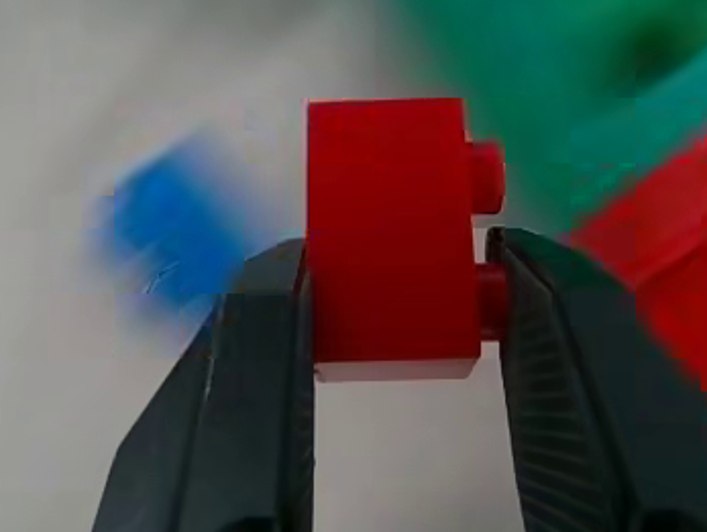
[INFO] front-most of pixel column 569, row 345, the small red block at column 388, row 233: pixel column 569, row 345
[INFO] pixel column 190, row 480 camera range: 63 millimeters
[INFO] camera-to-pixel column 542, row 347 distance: 77 millimeters
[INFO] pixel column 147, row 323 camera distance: 173 millimeters
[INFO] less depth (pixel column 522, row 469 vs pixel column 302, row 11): pixel column 522, row 469
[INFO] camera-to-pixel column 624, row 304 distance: 75 millimeters
